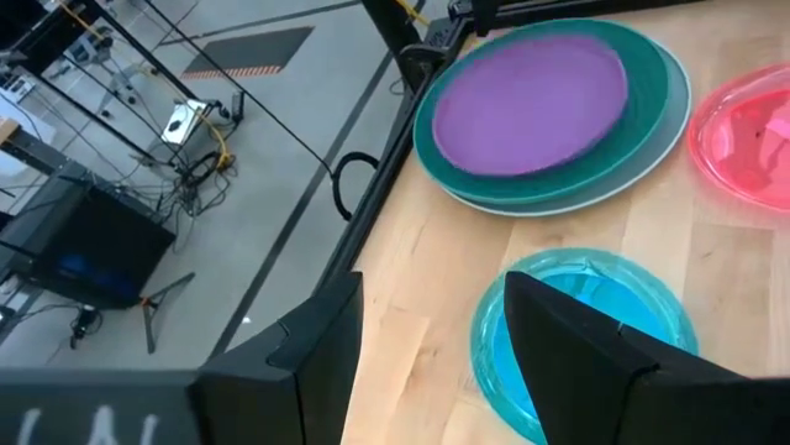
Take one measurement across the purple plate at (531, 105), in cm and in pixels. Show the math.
True span ≈ 18.6 cm
Edge pixels: (435, 137), (625, 74)
Span in pixels = √((625 - 435)² + (137 - 74)²) = 200 px
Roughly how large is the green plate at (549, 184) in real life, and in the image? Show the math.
True span ≈ 24.2 cm
Edge pixels: (425, 167), (661, 54)
Span in pixels = √((661 - 425)² + (167 - 54)²) = 262 px
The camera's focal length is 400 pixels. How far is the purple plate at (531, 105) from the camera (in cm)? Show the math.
Depth = focal length × true span / span in pixels = 400 × 18.6 / 200 = 37.2 cm
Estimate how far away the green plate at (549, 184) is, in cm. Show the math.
Depth = focal length × true span / span in pixels = 400 × 24.2 / 262 = 36.9 cm
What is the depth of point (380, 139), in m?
2.029
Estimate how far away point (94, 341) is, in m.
2.215
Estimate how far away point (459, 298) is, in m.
0.372
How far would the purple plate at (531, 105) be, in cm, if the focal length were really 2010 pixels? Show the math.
Depth = focal length × true span / span in pixels = 2010 × 18.6 / 200 = 186.9 cm
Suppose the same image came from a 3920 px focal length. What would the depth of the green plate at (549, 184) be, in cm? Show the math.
Depth = focal length × true span / span in pixels = 3920 × 24.2 / 262 = 362.1 cm
